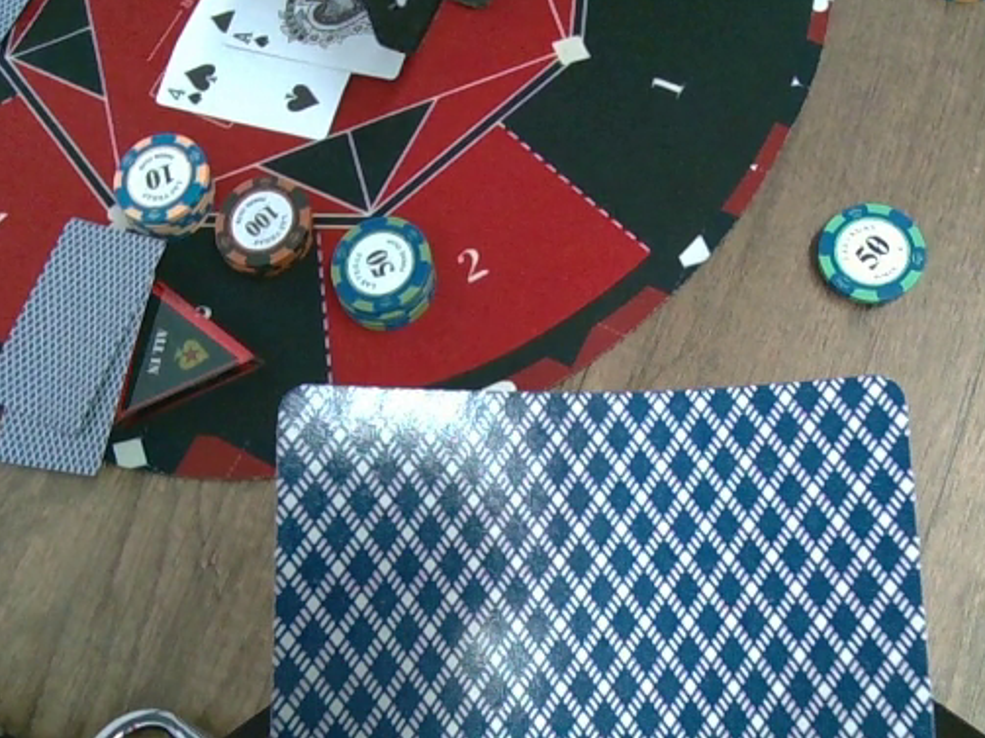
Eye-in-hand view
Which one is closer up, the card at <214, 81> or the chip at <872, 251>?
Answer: chip
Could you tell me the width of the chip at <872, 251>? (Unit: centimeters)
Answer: 3.9
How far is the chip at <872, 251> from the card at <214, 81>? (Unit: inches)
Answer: 11.5
